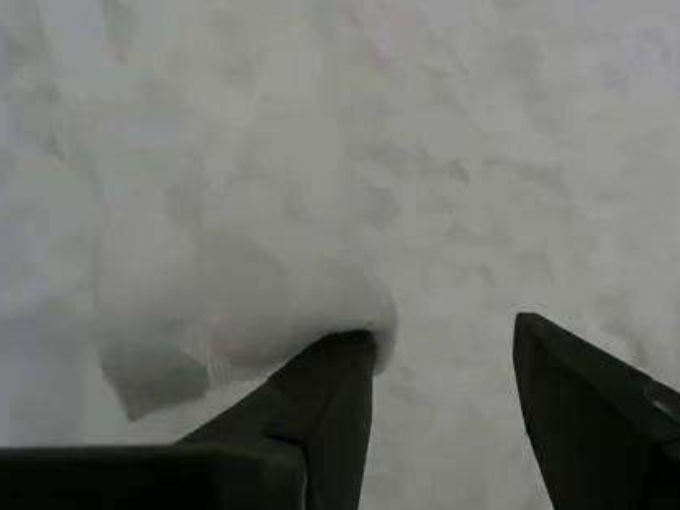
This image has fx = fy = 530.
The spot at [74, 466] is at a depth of 37 millimetres.
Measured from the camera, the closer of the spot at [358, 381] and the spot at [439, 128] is the spot at [358, 381].
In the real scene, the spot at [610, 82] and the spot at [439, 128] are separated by 108 millimetres, point to point.
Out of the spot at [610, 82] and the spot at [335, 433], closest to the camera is the spot at [335, 433].
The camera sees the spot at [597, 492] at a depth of 68 millimetres.
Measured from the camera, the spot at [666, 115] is 261 millimetres away.
